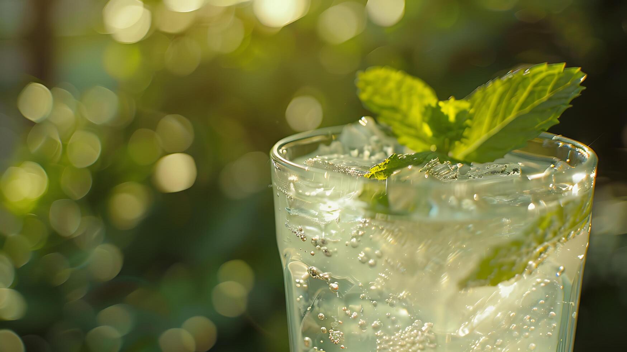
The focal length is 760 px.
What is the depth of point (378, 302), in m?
0.169
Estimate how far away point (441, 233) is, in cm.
15.9
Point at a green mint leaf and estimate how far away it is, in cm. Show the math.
Position in the image: (517, 110)
Opposite edges: (449, 154), (578, 67)
Span in the image = sqrt((578 - 449)^2 + (154 - 67)^2) = 156 px
Actual span ≈ 3.7 cm
Distance = focal length * actual span / span in the image = 760 * 3.7 / 156 = 18.0 cm
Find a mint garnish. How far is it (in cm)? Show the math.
Position in the image: (467, 116)
Opposite edges: (379, 120), (580, 92)
Span in the image = sqrt((580 - 379)^2 + (120 - 92)^2) = 203 px
Actual span ≈ 5.1 cm
Distance = focal length * actual span / span in the image = 760 * 5.1 / 203 = 19.1 cm
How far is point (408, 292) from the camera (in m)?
0.165
